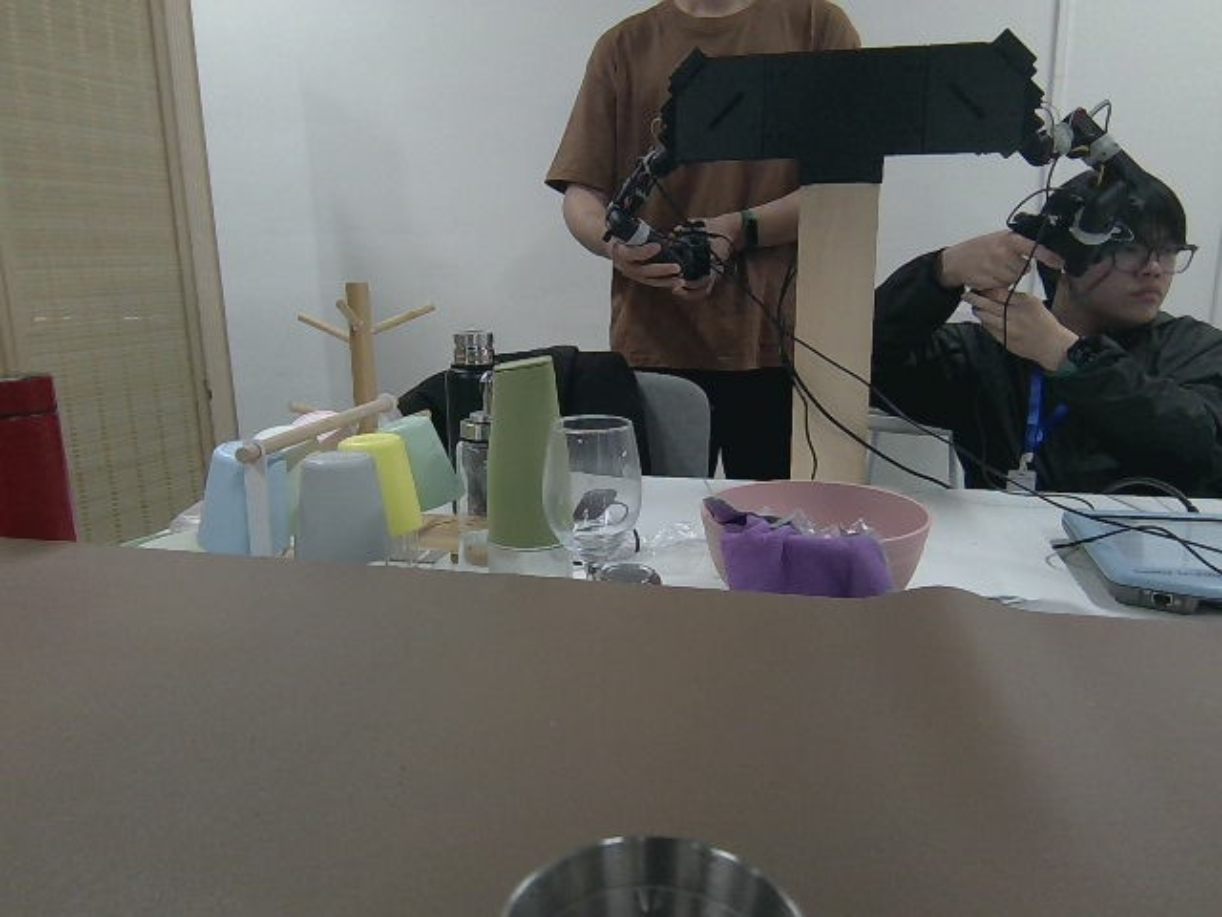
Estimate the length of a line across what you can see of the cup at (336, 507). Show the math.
Actual size ≈ 6.3 cm
Edge pixels: (300, 507), (382, 507)
Size in pixels = 382 − 300 = 82 px
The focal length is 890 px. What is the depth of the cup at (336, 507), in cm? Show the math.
Depth = focal length × actual size ÷ size in pixels = 890 × 6.3 ÷ 82 = 68.4 cm
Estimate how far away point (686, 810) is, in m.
0.352
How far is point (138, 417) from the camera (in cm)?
175.3
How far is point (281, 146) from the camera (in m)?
2.567
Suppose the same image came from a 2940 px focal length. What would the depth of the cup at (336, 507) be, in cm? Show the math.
Depth = focal length × actual size ÷ size in pixels = 2940 × 6.3 ÷ 82 = 225.9 cm
